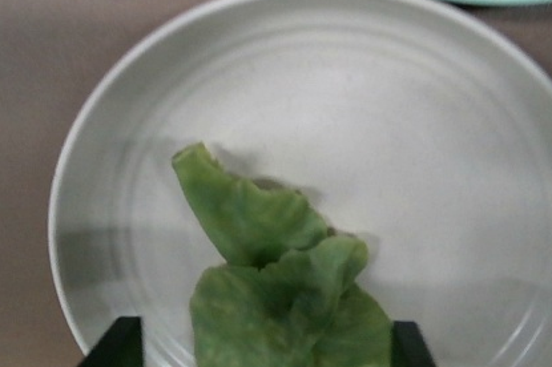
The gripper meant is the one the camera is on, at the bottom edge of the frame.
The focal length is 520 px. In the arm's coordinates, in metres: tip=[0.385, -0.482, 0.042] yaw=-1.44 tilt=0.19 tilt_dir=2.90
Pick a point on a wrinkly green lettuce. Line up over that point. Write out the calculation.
Wrinkly green lettuce: pixel (283, 339)
Going straight down, the gripper lands at: (275, 314)
Offset right in the picture: about 0.003 m
Offset up in the picture: about -0.009 m
Picture right, in the arm's axes = (cos(yaw), sin(yaw)) = (cos(-1.44), sin(-1.44)) = (0.130, -0.991)
Picture up, in the arm's axes = (-sin(yaw), cos(yaw)) = (0.991, 0.130)
Move = offset right * picture right + offset up * picture up = 0.003 * (0.130, -0.991) + (-0.009) * (0.991, 0.130) = (-0.009, -0.004) m
New position = tip + move = (0.385, -0.482) + (-0.009, -0.004) = (0.376, -0.486) m
Distance to move = sqrt((-0.009)^2 + (-0.004)^2) = 0.010 m
Lined up before moving (within 0.02 m)? 0.010 < 0.02, so yes
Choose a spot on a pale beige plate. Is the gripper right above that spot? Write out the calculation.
Pale beige plate: pixel (442, 140)
Going straight down, the gripper lands at: (275, 314)
Offset right in the picture: about 0.058 m
Offset up in the picture: about 0.060 m
Picture right, in the arm's axes = (cos(yaw), sin(yaw)) = (cos(-1.44), sin(-1.44)) = (0.130, -0.991)
Picture up, in the arm's axes = (-sin(yaw), cos(yaw)) = (0.991, 0.130)
Move = offset right * picture right + offset up * picture up = 0.058 * (0.130, -0.991) + 0.060 * (0.991, 0.130) = (0.067, -0.050) m
New position = tip + move = (0.385, -0.482) + (0.067, -0.050) = (0.452, -0.532) m
Distance to move = sqrt(0.067^2 + (-0.050)^2) = 0.084 m
Lined up (within 0.02 m)? 0.084 >= 0.02, so no
